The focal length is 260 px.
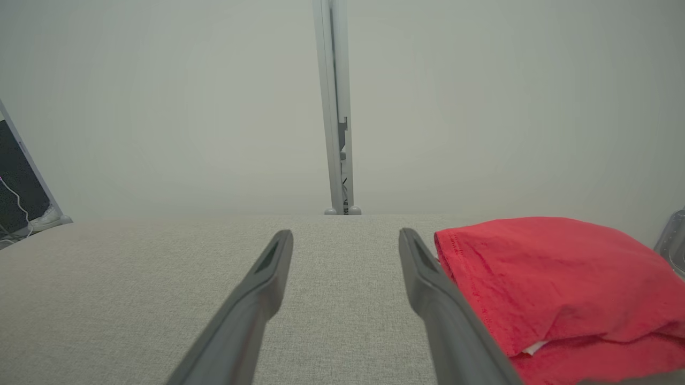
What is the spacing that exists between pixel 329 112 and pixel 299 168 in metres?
0.18

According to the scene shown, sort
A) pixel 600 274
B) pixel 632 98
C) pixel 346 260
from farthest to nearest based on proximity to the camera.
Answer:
pixel 632 98 → pixel 346 260 → pixel 600 274

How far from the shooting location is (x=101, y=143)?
2.562 ft

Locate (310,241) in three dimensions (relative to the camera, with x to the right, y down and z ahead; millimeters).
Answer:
(-51, 46, 407)

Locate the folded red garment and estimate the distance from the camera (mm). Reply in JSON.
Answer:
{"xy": [556, 278], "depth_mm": 219}

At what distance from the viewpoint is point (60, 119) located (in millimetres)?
755

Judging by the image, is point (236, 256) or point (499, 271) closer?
point (499, 271)

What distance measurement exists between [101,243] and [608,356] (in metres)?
0.70

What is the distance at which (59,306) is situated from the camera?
314 millimetres

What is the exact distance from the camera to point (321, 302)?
29.0 centimetres

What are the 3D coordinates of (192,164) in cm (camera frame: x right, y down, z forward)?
(-45.2, -14.1, 78.8)

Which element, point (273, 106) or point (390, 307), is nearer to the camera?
point (390, 307)

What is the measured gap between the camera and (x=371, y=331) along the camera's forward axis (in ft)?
0.84

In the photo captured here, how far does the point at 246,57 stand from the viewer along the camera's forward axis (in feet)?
2.16

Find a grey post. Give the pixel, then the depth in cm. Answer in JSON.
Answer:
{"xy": [336, 107], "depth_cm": 69.5}

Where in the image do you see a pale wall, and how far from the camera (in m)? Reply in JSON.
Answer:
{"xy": [160, 107], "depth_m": 0.723}

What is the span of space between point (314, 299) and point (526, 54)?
28.31 inches

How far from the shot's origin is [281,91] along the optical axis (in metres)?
0.69

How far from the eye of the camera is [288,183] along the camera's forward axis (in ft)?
2.60

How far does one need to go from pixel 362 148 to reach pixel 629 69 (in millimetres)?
660
